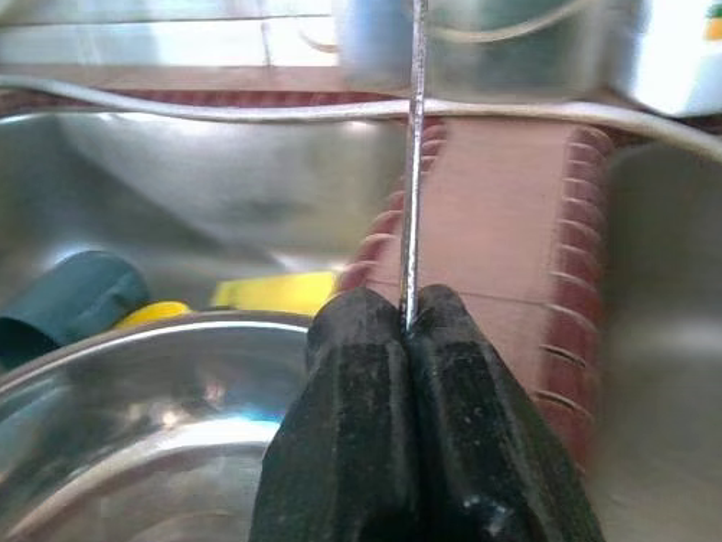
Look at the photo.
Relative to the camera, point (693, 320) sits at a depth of 14 in.
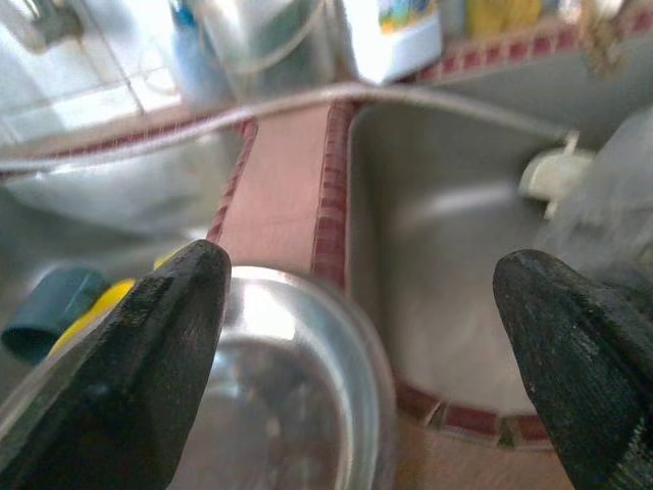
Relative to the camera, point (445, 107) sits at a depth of 15 in.
